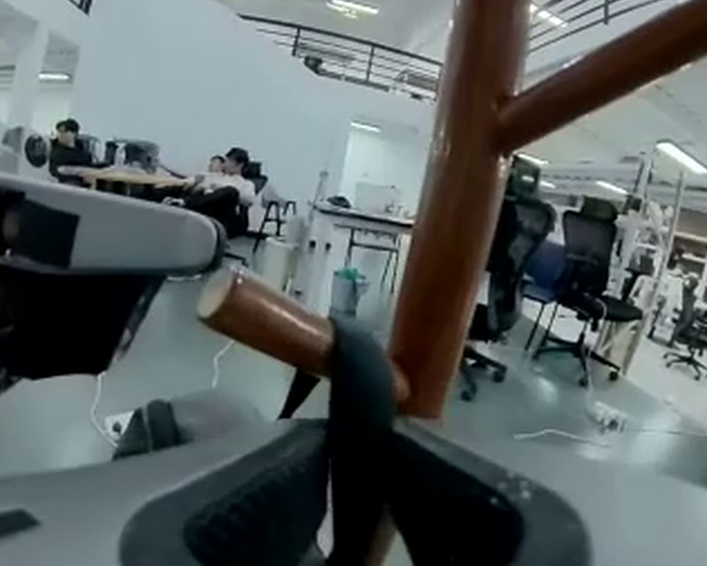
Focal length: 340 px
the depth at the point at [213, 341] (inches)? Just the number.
69.9
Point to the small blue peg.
No small blue peg in this image
